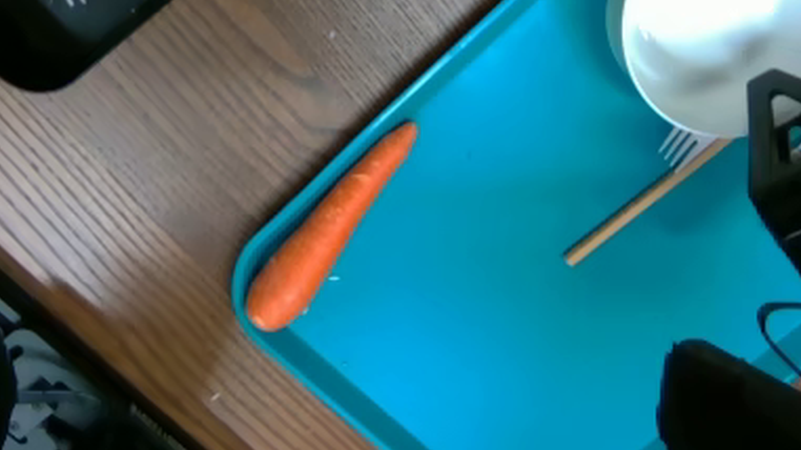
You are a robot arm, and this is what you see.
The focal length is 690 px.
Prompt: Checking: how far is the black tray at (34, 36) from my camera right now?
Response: ~13.5 inches

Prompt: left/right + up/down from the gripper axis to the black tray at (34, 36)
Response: left 6.0 inches; down 1.5 inches

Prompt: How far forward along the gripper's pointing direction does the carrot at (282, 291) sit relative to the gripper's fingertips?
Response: ~8.4 inches

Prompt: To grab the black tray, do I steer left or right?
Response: left

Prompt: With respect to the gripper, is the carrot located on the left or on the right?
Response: left

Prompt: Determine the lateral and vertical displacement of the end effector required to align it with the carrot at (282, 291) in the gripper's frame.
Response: left 1.2 inches; down 6.5 inches

